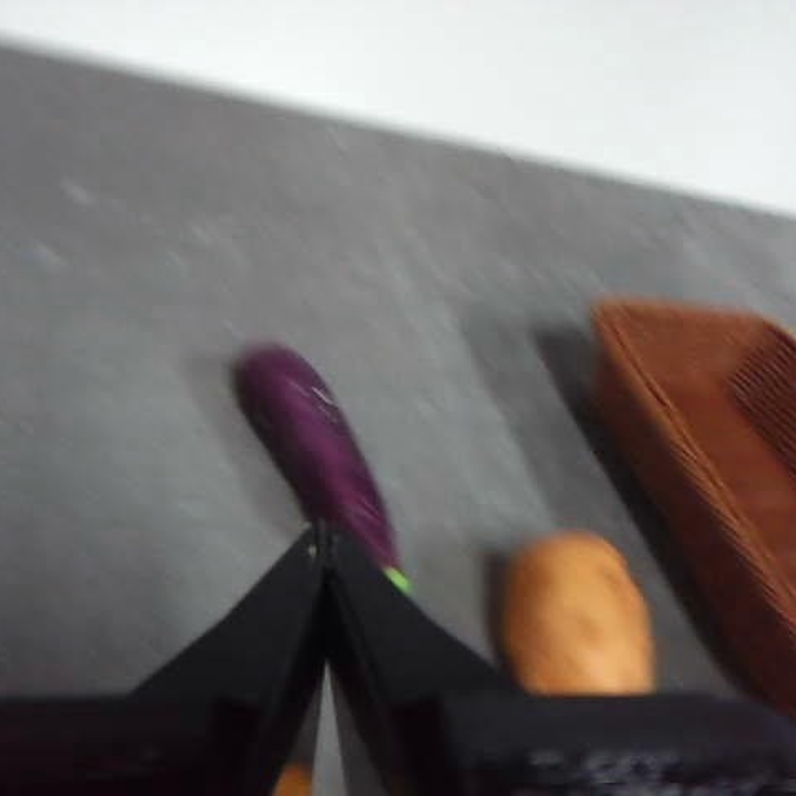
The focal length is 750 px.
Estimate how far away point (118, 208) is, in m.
0.49
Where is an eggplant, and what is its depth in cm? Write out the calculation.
Location: (314, 453)
Edges: (287, 484), (355, 443)
Size in pixels = sqrt((355 - 287)**2 + (484 - 443)**2) = 79 px
Physical size ~ 4.0 cm
Distance from the camera = focal length * physical size / size in pixels = 750 * 4.0 / 79 = 38.0 cm
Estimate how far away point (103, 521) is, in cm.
33.3
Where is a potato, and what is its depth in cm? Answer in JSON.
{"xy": [577, 614], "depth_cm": 32.4}
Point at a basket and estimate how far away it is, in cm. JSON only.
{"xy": [710, 483], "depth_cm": 41.3}
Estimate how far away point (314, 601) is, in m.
0.11
